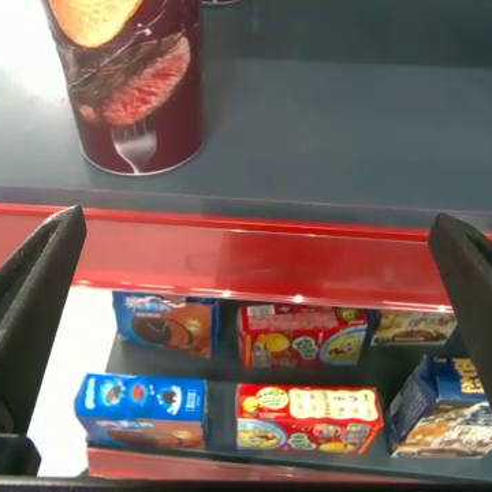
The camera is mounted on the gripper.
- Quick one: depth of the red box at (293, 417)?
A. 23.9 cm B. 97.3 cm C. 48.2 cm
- C
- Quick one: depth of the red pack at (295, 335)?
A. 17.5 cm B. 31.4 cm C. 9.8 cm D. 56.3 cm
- D
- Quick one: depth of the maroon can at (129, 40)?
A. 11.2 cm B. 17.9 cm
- B
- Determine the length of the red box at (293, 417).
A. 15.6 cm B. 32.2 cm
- A
